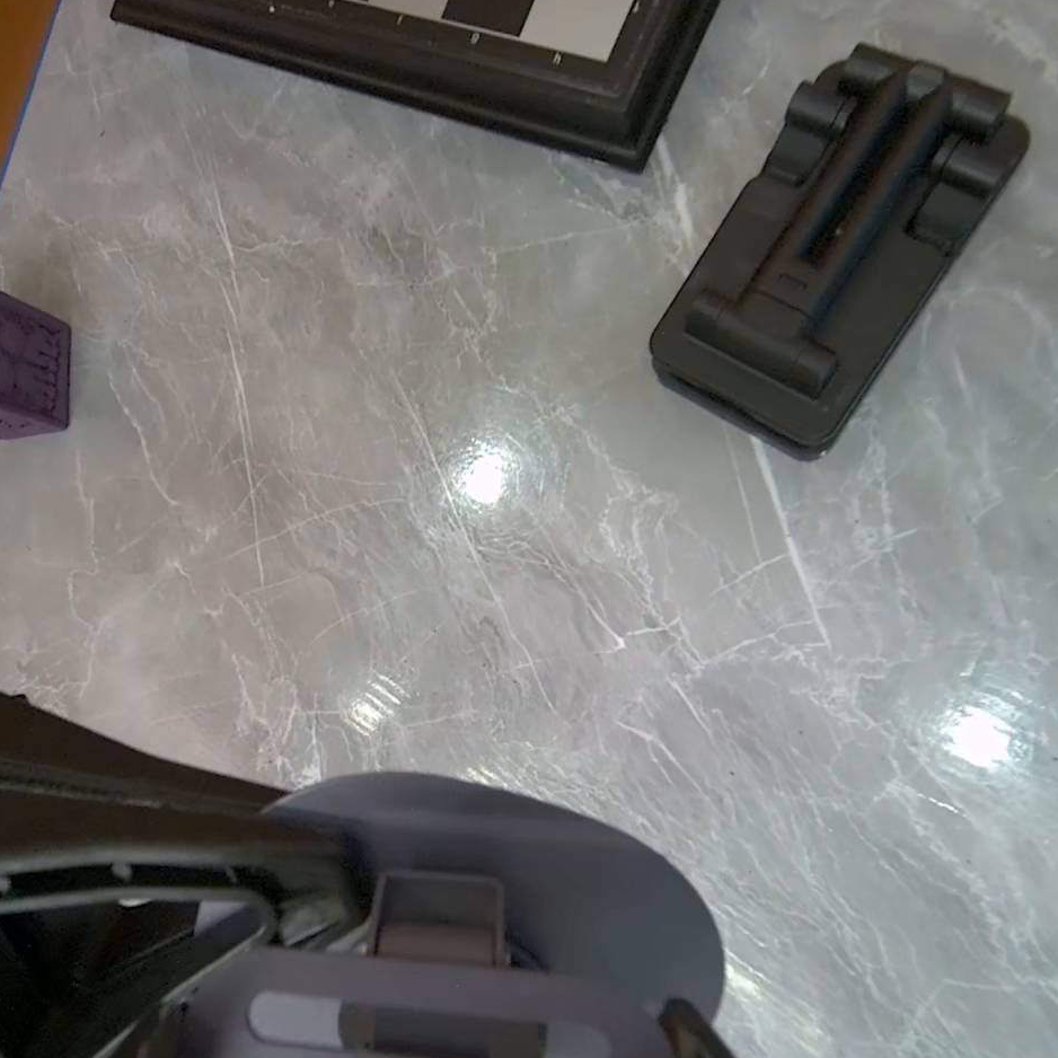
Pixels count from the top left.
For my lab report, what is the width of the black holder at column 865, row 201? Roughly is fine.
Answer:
about 7cm
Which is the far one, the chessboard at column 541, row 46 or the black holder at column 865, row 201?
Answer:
the chessboard
